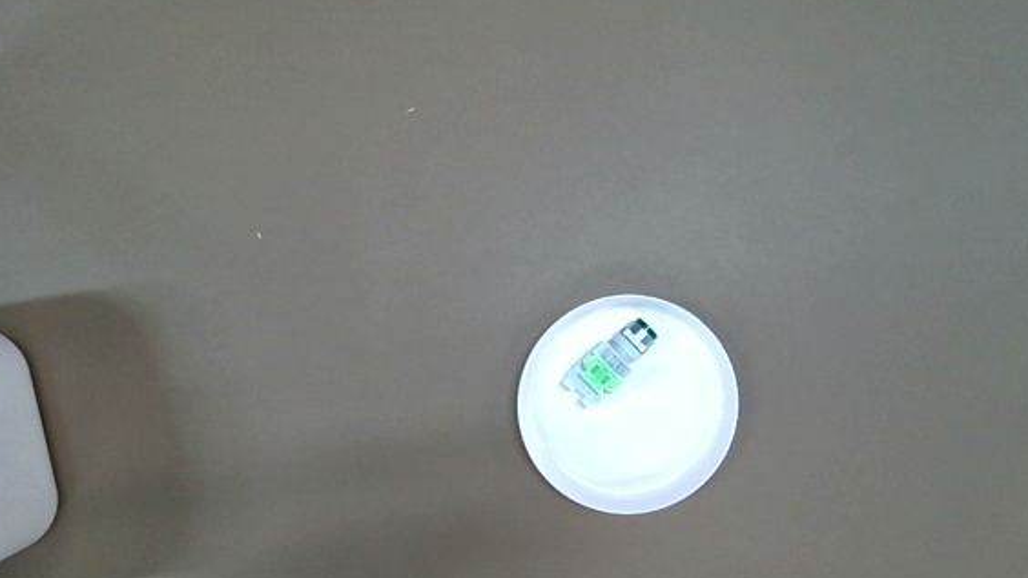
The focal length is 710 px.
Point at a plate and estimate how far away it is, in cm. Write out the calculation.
Location: (637, 453)
Edges: (518, 404), (737, 404)
Size in the image = 737 - 518 = 219 px
Actual size ≈ 18.4 cm
Depth = focal length * actual size / size in the image = 710 * 18.4 / 219 = 59.7 cm
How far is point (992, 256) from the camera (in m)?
0.586
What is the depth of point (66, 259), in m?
0.606
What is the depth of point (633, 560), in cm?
61.5
